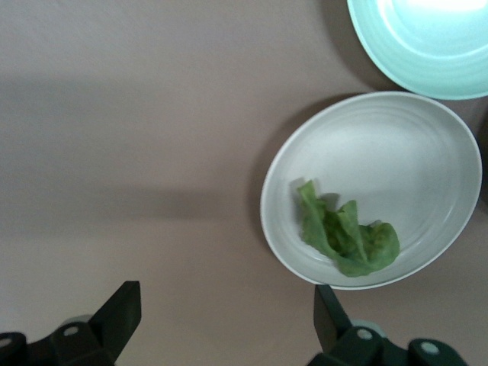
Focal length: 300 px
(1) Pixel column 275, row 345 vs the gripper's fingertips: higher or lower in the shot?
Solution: lower
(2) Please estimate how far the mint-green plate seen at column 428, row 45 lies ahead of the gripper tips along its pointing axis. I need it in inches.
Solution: 3.2
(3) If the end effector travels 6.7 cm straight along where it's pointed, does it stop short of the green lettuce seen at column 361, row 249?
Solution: yes
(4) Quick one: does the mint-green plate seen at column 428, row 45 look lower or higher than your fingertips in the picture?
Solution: higher
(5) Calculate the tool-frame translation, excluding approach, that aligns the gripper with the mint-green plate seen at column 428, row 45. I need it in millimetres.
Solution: 153 right, 166 up
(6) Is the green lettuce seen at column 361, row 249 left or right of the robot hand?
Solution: right
